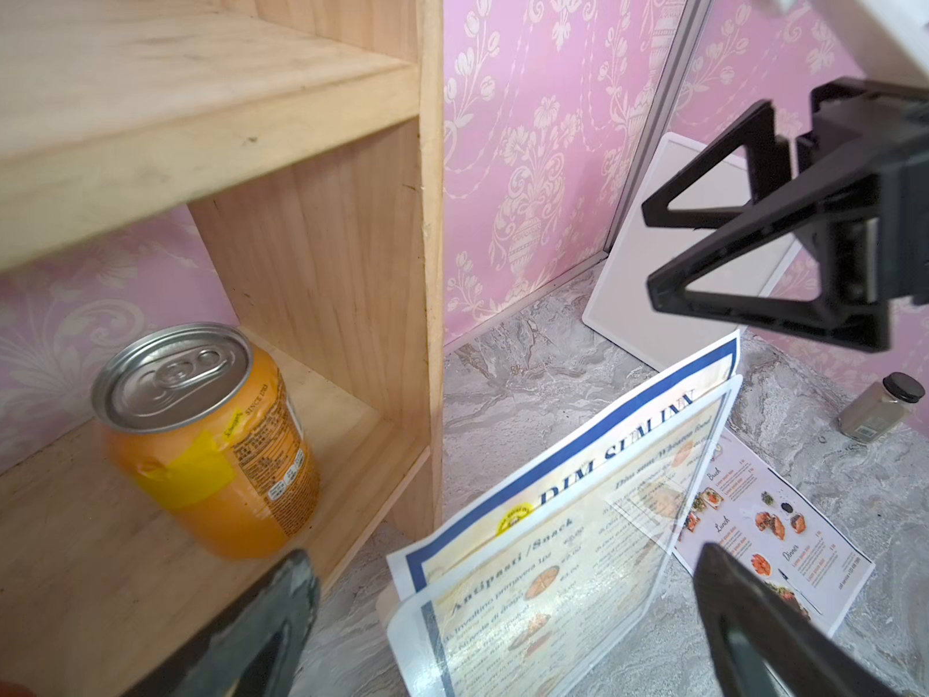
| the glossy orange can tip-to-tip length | 11.6 centimetres |
